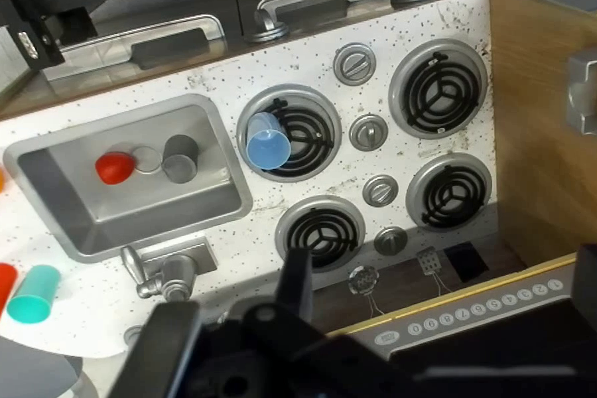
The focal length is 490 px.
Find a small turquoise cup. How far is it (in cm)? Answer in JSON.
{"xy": [28, 308], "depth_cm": 59.0}
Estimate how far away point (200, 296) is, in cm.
72.8
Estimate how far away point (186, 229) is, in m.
0.656
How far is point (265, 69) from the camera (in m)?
0.570
